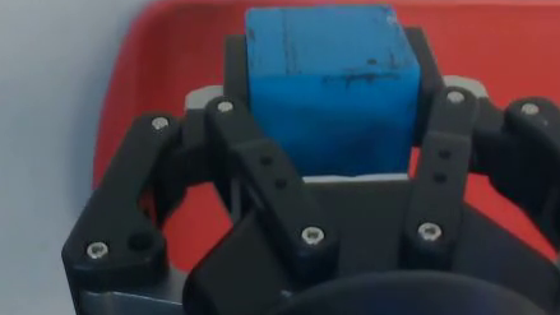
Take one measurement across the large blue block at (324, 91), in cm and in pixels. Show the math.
Physical size ≈ 4.0 cm
Edge pixels: (250, 93), (418, 89)
Size in the image = √((418 − 250)² + (93 − 89)²) = 168 px
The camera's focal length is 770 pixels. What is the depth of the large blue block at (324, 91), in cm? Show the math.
Distance = focal length × physical size ÷ size in the image = 770 × 4.0 ÷ 168 = 18.3 cm
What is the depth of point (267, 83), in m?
0.19
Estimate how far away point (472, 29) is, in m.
0.36
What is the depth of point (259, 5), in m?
0.36
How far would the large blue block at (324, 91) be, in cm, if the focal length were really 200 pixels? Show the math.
Distance = focal length × physical size ÷ size in the image = 200 × 4.0 ÷ 168 = 4.8 cm
